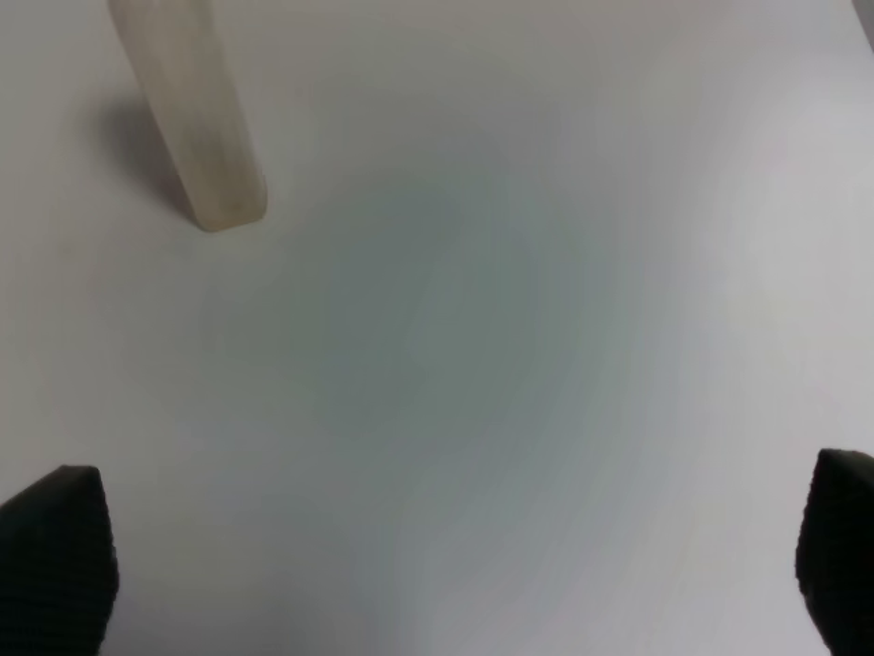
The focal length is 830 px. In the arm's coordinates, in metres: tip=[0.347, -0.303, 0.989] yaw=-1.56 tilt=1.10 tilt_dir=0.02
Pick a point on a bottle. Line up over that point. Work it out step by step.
Bottle: pixel (191, 122)
Spot straight below the gripper: below the picture
Error right in the picture ≈ -0.117 m
Error up in the picture ≈ 0.292 m
Picture right, in the arm's axes = (cos(yaw), sin(yaw)) = (cos(-1.56), sin(-1.56)) = (0.011, -1.000)
Picture up, in the arm's axes = (-sin(yaw), cos(yaw)) = (1.000, 0.011)
Move = error right × picture right + error up × picture up = -0.117 × (0.011, -1.000) + 0.292 × (1.000, 0.011) = (0.291, 0.120) m
Goal = tip + move = (0.347, -0.303) + (0.291, 0.120) = (0.638, -0.183) m
Length of the move = √(0.291² + 0.120²) = 0.315 m
Lined up before the move (within 0.02 m)? 0.315 ≥ 0.02, so no
